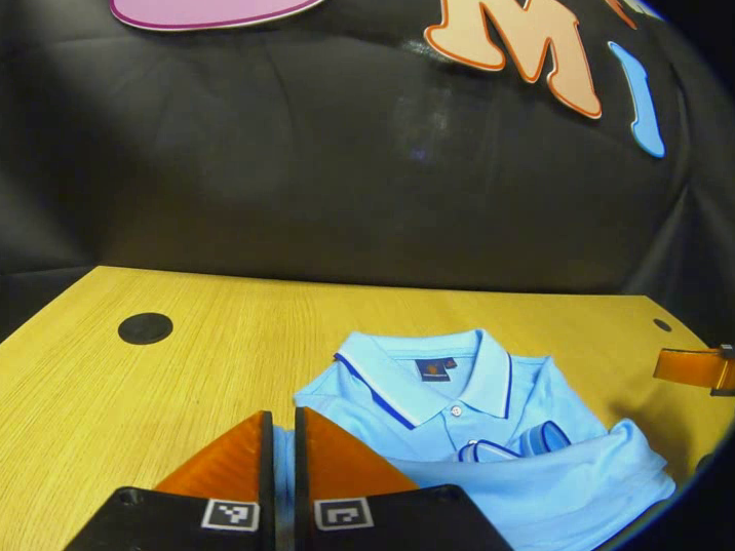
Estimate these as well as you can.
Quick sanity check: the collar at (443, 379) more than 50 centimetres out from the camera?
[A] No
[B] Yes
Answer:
[A] No
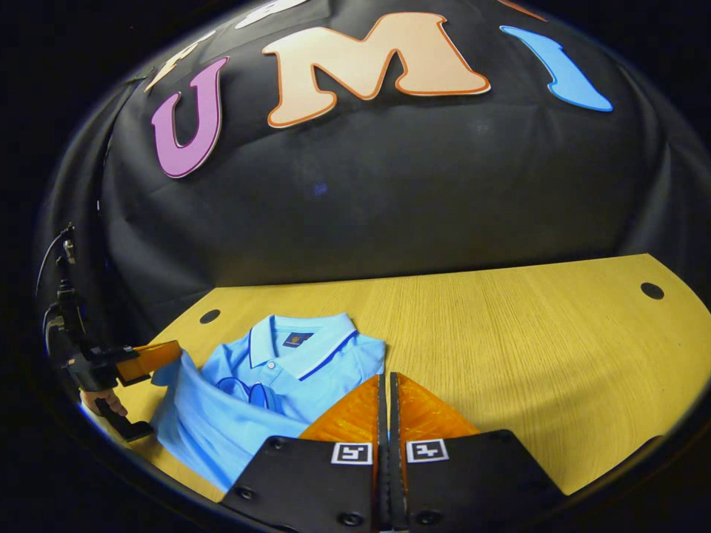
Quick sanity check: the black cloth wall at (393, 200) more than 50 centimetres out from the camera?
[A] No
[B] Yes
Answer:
[A] No
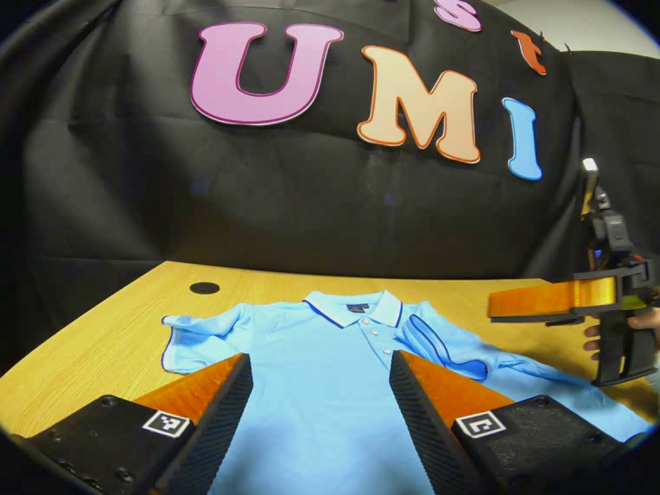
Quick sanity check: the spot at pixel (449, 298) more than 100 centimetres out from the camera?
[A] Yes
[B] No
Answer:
[B] No
